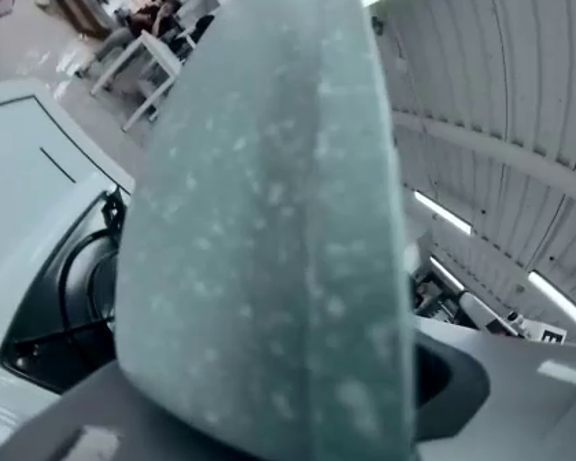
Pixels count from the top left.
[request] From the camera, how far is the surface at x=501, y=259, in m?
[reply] ~2.187 m
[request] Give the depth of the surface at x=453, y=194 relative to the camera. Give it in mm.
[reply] ~2598 mm
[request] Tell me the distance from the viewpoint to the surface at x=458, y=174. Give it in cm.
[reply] ~218.8 cm
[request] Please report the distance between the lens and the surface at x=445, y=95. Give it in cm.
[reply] ~151.1 cm
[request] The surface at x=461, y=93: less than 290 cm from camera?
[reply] yes
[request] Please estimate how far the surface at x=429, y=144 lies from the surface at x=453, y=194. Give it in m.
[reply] ~0.954 m
